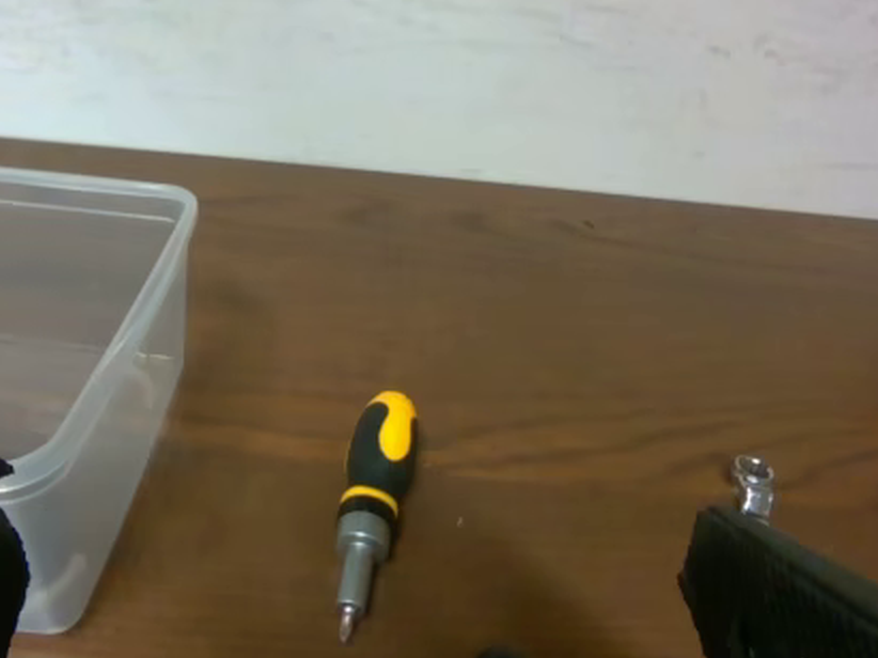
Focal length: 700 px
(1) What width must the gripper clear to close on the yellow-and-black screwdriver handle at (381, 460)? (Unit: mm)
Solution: Roughly 29 mm.
